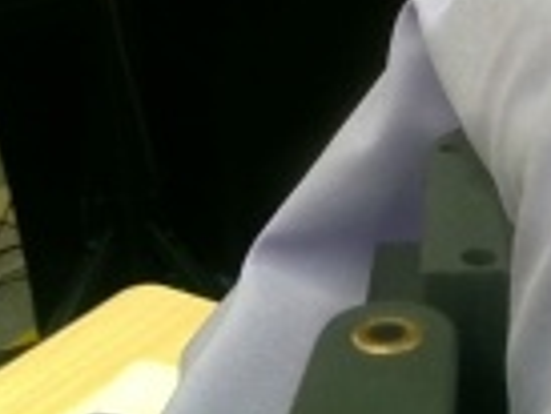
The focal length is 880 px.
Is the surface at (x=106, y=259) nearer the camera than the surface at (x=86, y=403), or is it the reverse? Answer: surface at (x=86, y=403)
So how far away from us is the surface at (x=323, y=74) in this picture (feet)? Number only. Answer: 5.0
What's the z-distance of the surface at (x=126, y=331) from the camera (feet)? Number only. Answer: 2.4
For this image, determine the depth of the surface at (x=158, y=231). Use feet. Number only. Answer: 5.7
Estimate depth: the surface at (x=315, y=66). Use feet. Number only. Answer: 5.0
